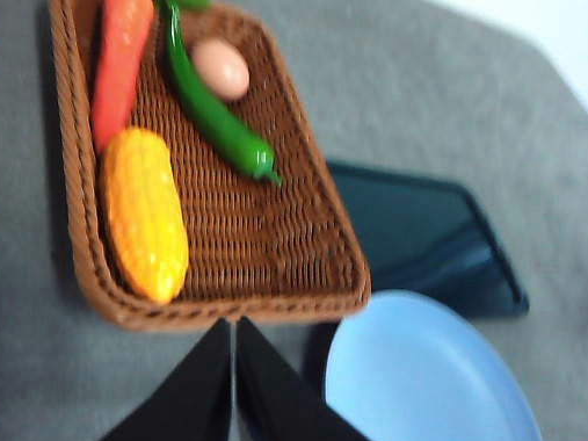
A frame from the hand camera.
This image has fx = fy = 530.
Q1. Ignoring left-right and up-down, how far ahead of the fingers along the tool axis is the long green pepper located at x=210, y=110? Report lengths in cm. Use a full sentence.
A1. In the pointing direction, the distance still to close between the jaws and the long green pepper located at x=210, y=110 is 32 cm.

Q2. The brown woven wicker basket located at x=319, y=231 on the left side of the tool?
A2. nope

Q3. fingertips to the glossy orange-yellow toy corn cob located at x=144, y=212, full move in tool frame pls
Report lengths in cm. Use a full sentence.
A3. In gripper coordinates, the offset from the fingertips to the glossy orange-yellow toy corn cob located at x=144, y=212 is 5 cm left, 4 cm down and 17 cm forward.

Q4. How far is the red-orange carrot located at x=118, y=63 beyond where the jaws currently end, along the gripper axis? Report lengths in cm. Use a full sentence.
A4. Ignoring sideways offset, the red-orange carrot located at x=118, y=63 is ahead of the fingertips along the tool axis by 28 cm.

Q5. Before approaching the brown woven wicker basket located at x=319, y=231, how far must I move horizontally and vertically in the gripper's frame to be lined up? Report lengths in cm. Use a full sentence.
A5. The sideways and vertical offset from the gripper's axis to the brown woven wicker basket located at x=319, y=231 is 6 cm right and 8 cm down.

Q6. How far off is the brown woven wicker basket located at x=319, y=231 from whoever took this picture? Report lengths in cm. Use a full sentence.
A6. Seen from the camera, the brown woven wicker basket located at x=319, y=231 lies at a depth of 39 cm.

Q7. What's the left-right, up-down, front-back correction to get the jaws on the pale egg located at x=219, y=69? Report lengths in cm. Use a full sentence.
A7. In gripper coordinates, the offset from the fingertips to the pale egg located at x=219, y=69 is 1 cm left, 2 cm up and 35 cm forward.

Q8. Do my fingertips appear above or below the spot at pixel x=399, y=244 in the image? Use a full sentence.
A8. In the image, the fingertips are below the spot at pixel x=399, y=244.

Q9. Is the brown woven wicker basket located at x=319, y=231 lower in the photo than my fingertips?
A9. Nope.

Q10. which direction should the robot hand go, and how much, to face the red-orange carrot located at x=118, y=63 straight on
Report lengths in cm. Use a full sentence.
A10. Aligning the claw with the red-orange carrot located at x=118, y=63 in the gripper's own frame takes 8 cm left and 3 cm up.

